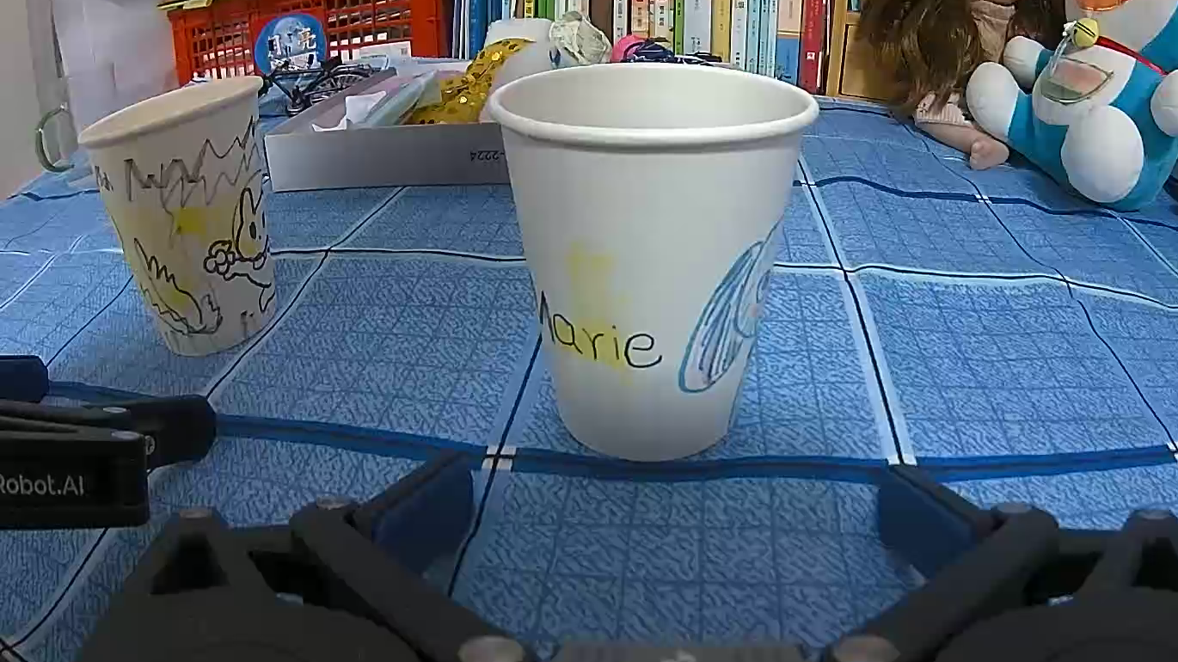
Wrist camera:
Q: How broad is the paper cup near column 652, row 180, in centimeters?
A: 5.7 centimeters wide.
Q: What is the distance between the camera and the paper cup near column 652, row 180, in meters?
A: Estimated at 0.117 meters.
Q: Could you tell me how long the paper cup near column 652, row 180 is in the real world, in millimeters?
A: Maybe 102 millimeters.
